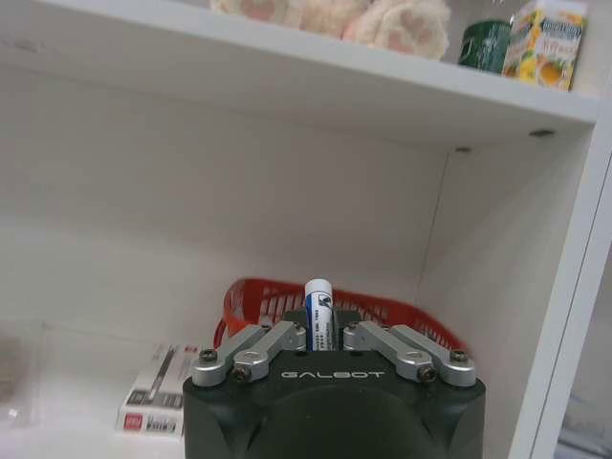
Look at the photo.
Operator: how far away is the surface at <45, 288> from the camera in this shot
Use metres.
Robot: 0.488 m.
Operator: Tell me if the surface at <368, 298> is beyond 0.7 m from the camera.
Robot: Nope.
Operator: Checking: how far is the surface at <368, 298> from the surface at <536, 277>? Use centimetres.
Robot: 23.6 cm.
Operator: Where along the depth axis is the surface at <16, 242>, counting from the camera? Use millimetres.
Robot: 479 mm.
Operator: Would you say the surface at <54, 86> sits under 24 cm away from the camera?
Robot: Nope.
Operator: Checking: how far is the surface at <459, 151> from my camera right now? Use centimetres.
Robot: 47.6 cm.
